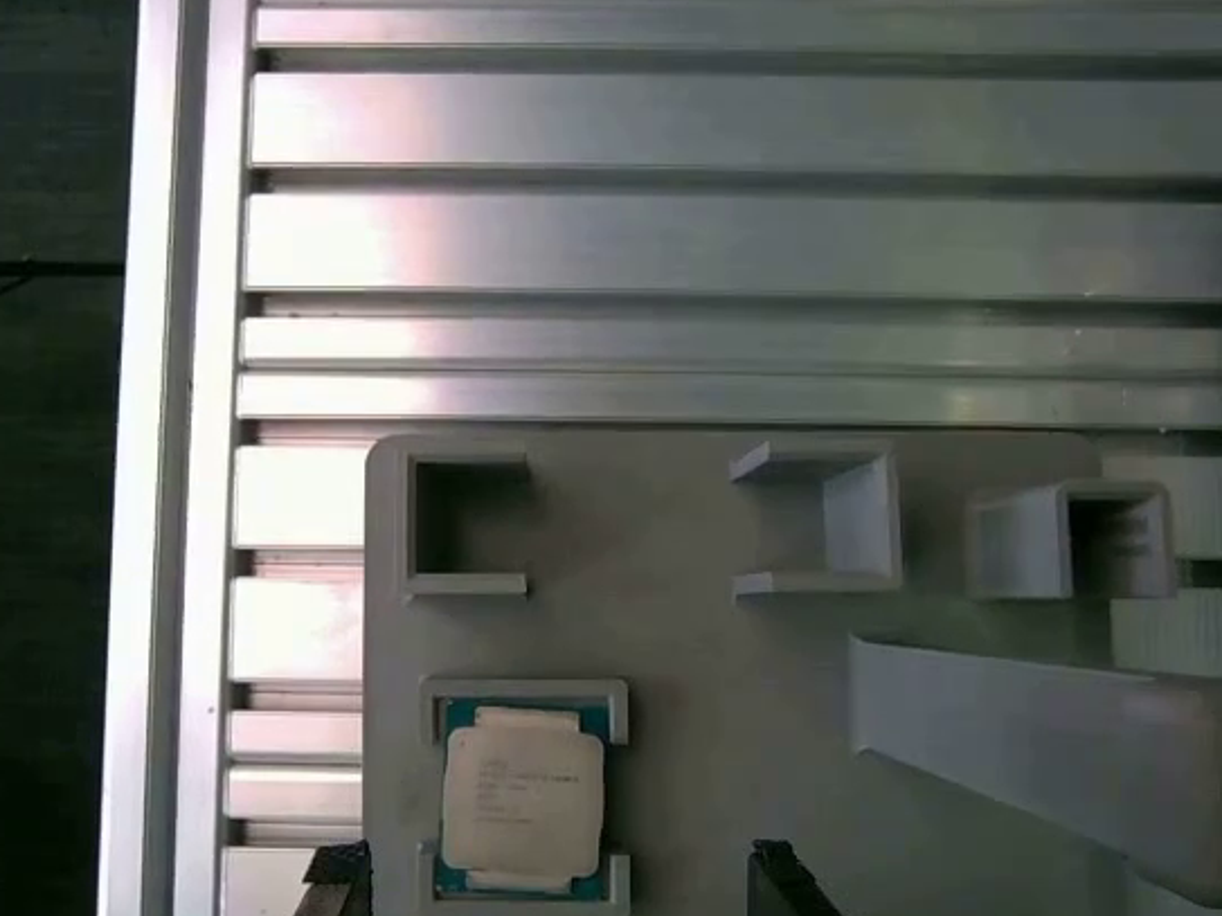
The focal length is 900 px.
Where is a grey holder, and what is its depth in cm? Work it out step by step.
Position in the image: (1106, 518)
Endpoints: (1072, 482), (1072, 595)
Apparent span = 595 - 482 = 113 px
Physical span ≈ 2.8 cm
Distance = focal length * physical span / apparent span = 900 * 2.8 / 113 = 22.3 cm
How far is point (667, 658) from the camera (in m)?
0.259
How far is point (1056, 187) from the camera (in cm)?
27.7
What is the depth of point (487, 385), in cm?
27.3
